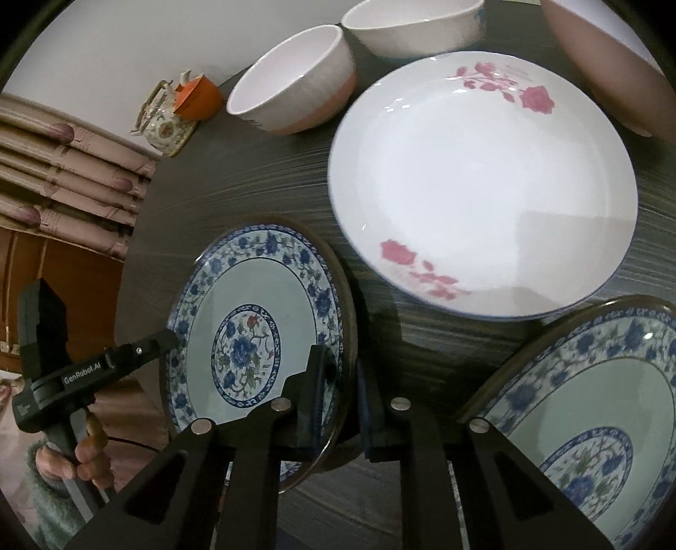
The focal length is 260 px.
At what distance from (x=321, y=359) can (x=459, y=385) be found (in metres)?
0.062

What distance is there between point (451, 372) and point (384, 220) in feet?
0.247

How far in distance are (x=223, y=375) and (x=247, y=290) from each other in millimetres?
62

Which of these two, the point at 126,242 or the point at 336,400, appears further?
the point at 126,242

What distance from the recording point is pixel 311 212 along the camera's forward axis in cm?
16.3

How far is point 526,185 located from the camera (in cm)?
9.4

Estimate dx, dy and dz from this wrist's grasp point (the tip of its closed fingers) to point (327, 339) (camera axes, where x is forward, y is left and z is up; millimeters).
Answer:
(-7, 7, 10)

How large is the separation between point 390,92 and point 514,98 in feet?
0.248

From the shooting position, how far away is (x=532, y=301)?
80 millimetres

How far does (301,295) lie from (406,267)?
0.198 ft

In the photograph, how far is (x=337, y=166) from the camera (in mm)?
119

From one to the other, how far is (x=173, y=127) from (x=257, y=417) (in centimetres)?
48.0

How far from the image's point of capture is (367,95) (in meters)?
0.120

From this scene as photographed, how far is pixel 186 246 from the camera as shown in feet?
0.810

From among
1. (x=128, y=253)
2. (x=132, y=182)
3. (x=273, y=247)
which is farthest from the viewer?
(x=132, y=182)

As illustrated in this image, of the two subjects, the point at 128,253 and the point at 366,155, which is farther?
the point at 128,253

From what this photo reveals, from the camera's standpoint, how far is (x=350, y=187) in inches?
4.61

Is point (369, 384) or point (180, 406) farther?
point (180, 406)

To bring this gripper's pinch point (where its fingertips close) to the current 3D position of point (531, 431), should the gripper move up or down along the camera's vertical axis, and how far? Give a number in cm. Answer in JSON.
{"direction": "down", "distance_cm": 2.5}

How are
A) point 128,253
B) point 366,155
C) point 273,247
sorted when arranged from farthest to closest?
point 128,253
point 273,247
point 366,155

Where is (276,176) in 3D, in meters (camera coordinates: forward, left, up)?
(0.190, 0.050, 0.086)

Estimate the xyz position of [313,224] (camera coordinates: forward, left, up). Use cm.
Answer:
(16.0, 1.6, 3.7)

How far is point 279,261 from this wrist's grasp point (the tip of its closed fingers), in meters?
0.064

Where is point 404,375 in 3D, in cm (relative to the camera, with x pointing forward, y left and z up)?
(11.4, -3.1, -4.3)

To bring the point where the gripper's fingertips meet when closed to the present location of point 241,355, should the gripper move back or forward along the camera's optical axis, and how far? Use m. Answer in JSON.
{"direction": "forward", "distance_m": 0.025}

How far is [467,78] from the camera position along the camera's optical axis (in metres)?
0.103

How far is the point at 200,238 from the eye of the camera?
233 millimetres
